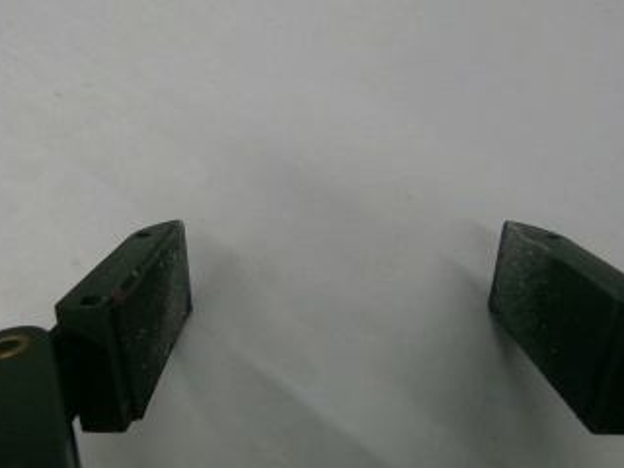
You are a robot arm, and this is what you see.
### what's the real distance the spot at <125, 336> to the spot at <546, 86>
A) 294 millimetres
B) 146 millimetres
B

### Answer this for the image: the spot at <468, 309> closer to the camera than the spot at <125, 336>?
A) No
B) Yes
A

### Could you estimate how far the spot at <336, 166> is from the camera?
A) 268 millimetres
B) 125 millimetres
B

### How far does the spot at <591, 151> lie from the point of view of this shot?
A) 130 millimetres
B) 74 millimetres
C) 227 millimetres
A

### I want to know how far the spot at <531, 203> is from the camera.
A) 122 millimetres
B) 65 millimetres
A

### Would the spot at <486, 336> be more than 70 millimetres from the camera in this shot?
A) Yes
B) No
A

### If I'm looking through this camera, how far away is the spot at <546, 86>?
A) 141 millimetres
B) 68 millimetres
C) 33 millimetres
A

